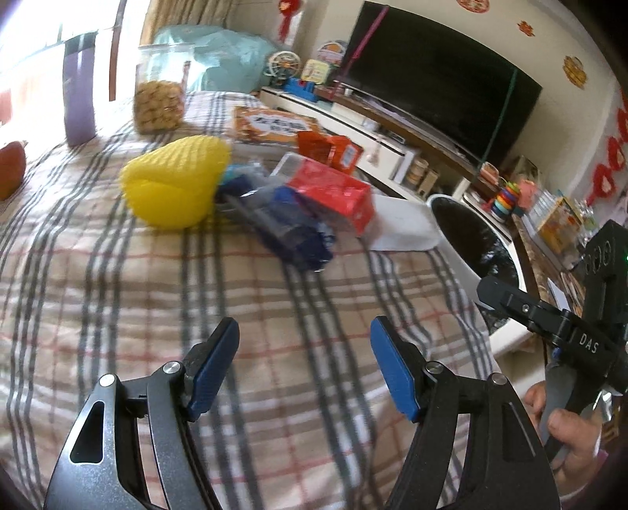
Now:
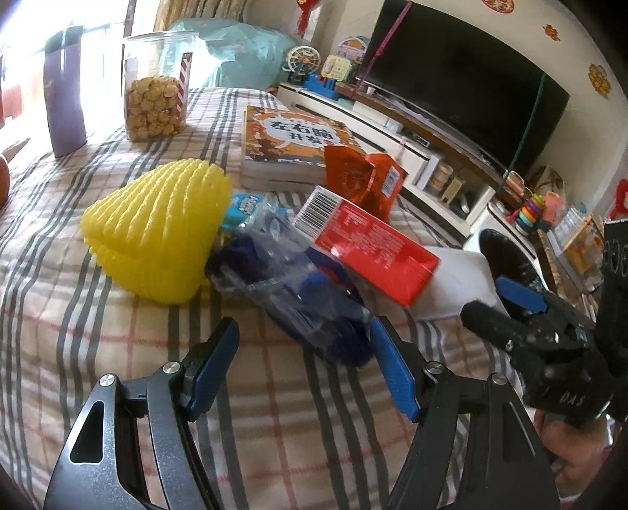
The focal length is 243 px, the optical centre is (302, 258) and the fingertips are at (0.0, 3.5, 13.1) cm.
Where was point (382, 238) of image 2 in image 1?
[331, 178]
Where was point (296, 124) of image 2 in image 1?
[276, 119]
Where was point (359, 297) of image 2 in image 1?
[318, 219]
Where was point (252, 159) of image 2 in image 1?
[241, 143]
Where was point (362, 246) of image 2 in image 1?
[318, 185]
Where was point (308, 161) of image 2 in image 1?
[284, 144]
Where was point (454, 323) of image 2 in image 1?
[406, 257]
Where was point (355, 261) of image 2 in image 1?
[314, 194]
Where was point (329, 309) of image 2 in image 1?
[294, 219]
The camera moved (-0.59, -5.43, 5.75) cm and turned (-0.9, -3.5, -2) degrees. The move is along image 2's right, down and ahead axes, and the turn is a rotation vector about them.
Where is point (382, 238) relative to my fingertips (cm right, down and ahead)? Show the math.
Same point in image 1: (331, 178)
Lens distortion: small
Corrected for the turn = (331, 178) rotated by (0.9, 3.5, 2) degrees = (349, 174)
Disparity in y = 174 − 238 = -64 px
Pixels from centre = 174 − 258 = -84 px
Depth = (focal length × move down − pixels from centre × move ahead) / disparity = (243 × (-5.43) − (-84) × 5.75) / (-64) = (-1319.49 − (-483)) / (-64) = -836.49 / (-64) = 13.1 cm
Right of the camera ≈ 4.5 cm
Down from the camera ≈ -1.1 cm
Offset = (right, down, depth) − fingertips = (4.5, -1.1, 13.1) − (0.0, 3.5, 13.1) = (4.5, -4.6, 0.0) cm
Between the fingers? no
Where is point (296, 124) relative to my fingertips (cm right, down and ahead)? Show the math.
Same point in image 1: (276, 119)
Lens distortion: too large to triangulate
Depth by eye ≈ 29.0 cm
Right of the camera ≈ -0.7 cm
Down from the camera ≈ -17.9 cm
Offset = (right, down, depth) − fingertips = (-0.7, -17.9, 29.0) − (0.0, 3.5, 13.1) = (-0.7, -21.4, 15.9) cm
Between the fingers? no
